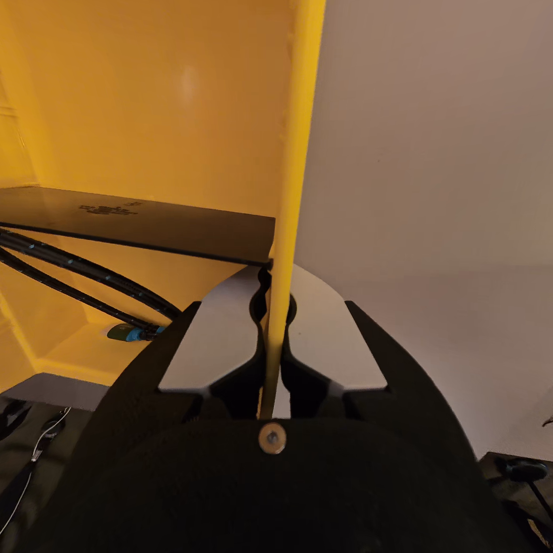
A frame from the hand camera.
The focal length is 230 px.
Operator: How big is the depth gap between the surface at column 102, row 220 and the surface at column 306, row 386? Answer in a sentence.
Robot: The depth gap between the surface at column 306, row 386 and the farther surface at column 102, row 220 is 53mm.
Operator: Guess how far the surface at column 219, row 88 is from the lens. Answer in a sentence.
Robot: The distance from the camera to the surface at column 219, row 88 is 135mm.
Operator: How much distance separates the camera from the surface at column 99, row 256? Answer in a sentence.
Robot: In camera coordinates, the surface at column 99, row 256 has a depth of 190mm.
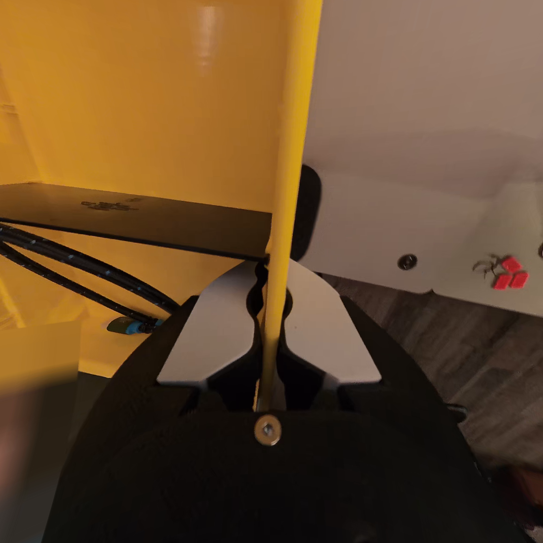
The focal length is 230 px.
Operator: How big is the depth gap between the surface at column 489, row 178 and the surface at column 322, row 535? Answer in a sentence.
Robot: The depth gap between the surface at column 322, row 535 and the farther surface at column 489, row 178 is 326mm.
Operator: Guess how far the surface at column 418, row 264 is from the lens. Answer in a sentence.
Robot: The distance from the camera to the surface at column 418, row 264 is 447mm.
Operator: How much distance separates the camera from the surface at column 174, row 96? Answer in a sentence.
Robot: In camera coordinates, the surface at column 174, row 96 has a depth of 140mm.
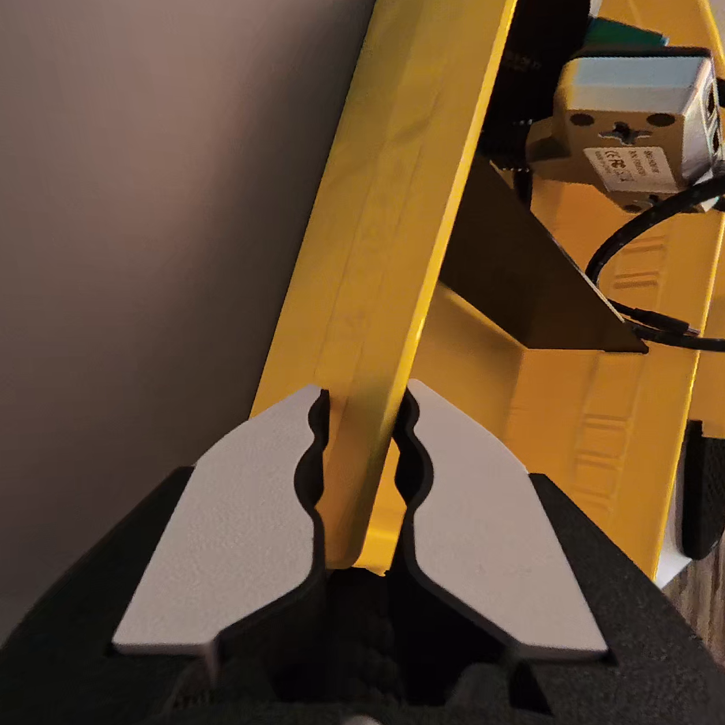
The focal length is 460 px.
Operator: How big is the depth gap between the surface at column 114, row 185 and the surface at column 343, row 390? Answer in a sentence.
Robot: The depth gap between the surface at column 343, row 390 and the farther surface at column 114, row 185 is 30mm.
Operator: Guess how far the surface at column 494, row 609 is from the lens. Answer in a sentence.
Robot: The distance from the camera to the surface at column 494, row 609 is 63mm.
Operator: How much distance separates the camera from the surface at column 154, row 109? Answer in a sentence.
Robot: In camera coordinates, the surface at column 154, row 109 has a depth of 180mm.
